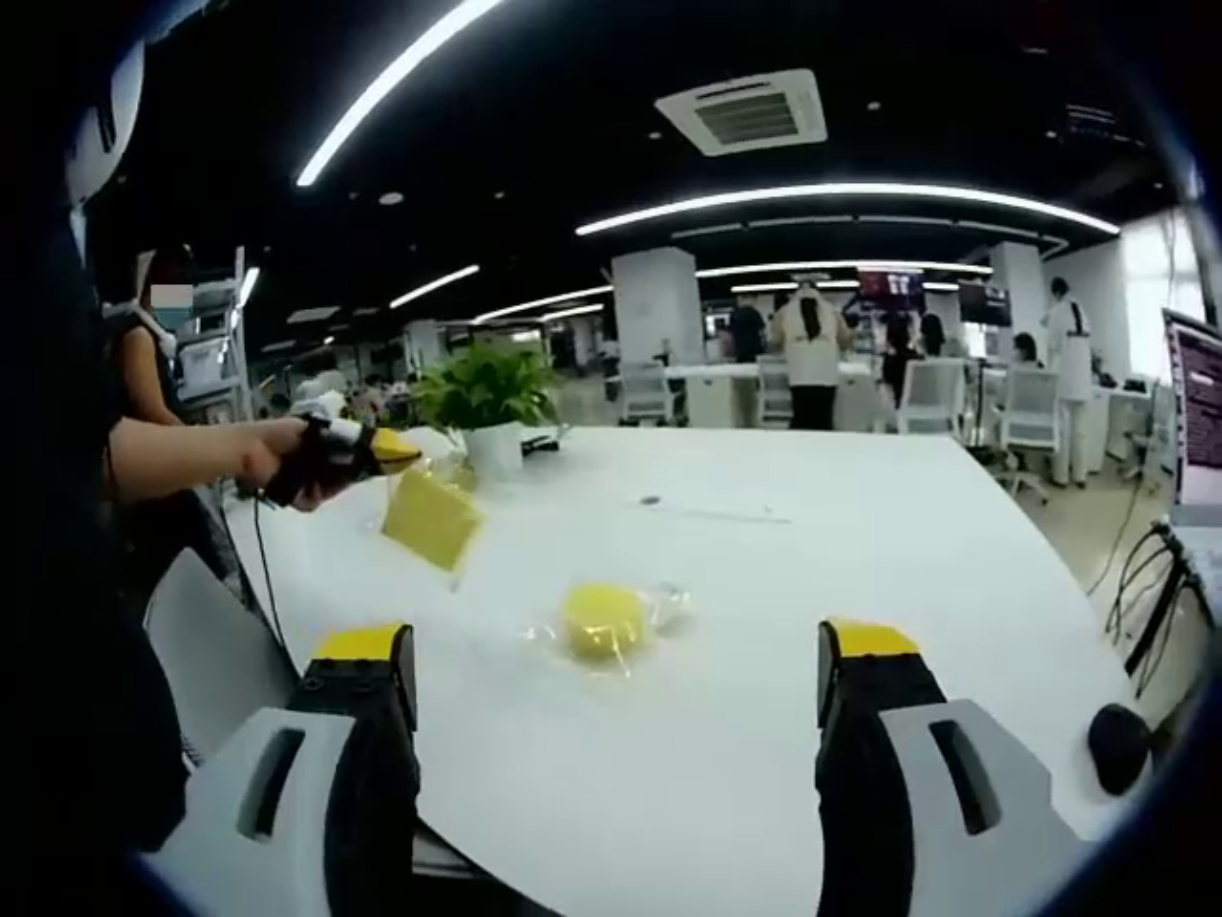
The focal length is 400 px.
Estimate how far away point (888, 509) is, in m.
0.54
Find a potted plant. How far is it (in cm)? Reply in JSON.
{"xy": [489, 390], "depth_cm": 88.1}
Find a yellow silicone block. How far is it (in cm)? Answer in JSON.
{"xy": [604, 616], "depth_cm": 35.3}
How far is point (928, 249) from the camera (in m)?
4.17
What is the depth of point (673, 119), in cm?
184.9
